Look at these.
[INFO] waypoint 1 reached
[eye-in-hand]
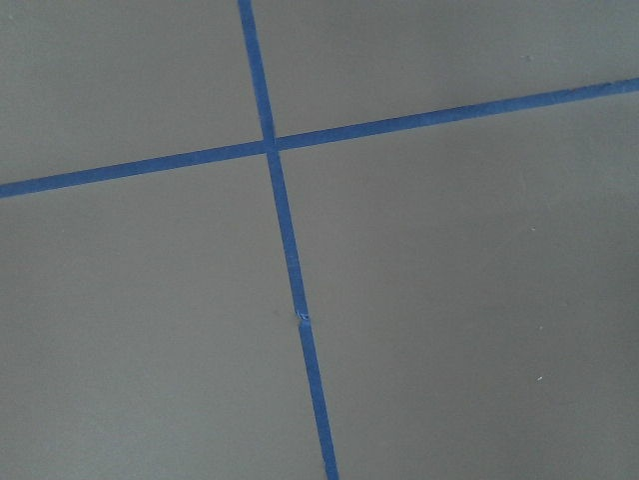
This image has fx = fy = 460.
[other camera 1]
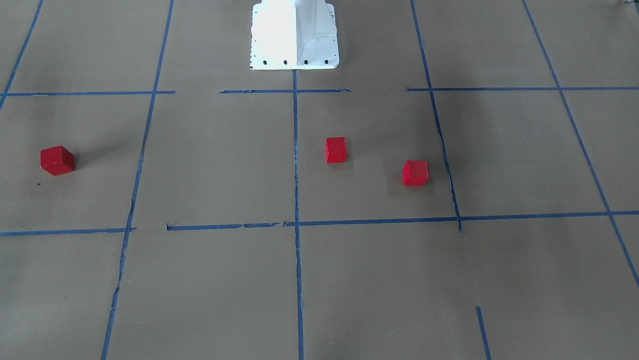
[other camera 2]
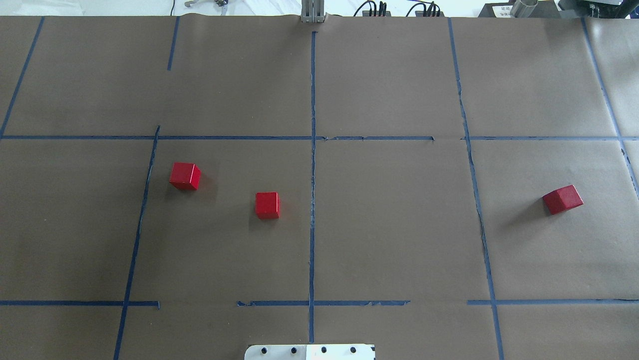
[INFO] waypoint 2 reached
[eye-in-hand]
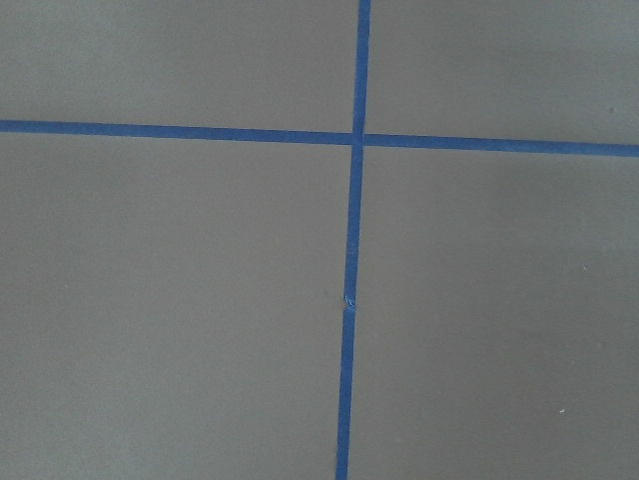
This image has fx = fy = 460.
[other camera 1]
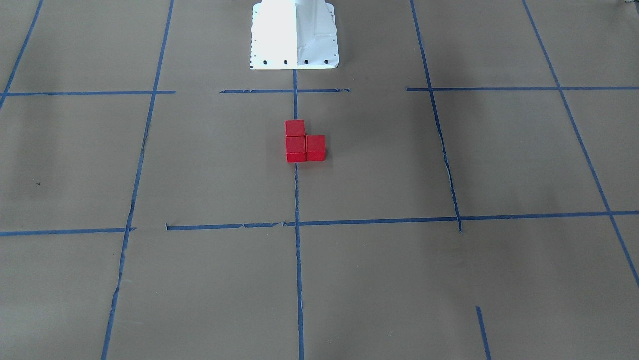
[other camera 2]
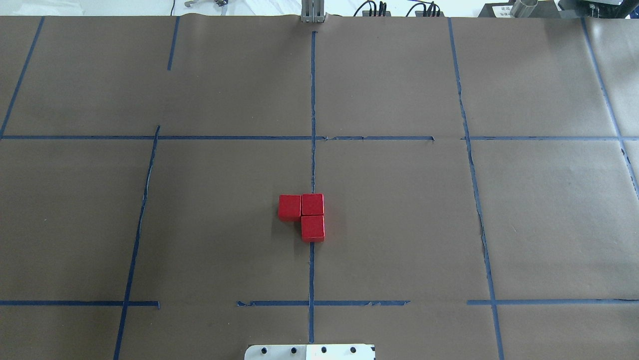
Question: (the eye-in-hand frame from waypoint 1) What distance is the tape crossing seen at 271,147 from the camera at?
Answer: I'd say 13.8 inches.

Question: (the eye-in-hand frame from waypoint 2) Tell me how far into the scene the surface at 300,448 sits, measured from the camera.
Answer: Maybe 14.9 inches.

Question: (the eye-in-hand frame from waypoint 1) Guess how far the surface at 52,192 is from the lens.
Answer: Somewhere near 13.8 inches.

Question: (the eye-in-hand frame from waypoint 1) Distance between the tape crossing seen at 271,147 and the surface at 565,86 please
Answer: Looks like 8.9 inches.

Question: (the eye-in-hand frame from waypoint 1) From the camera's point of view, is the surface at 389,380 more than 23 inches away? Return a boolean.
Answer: false

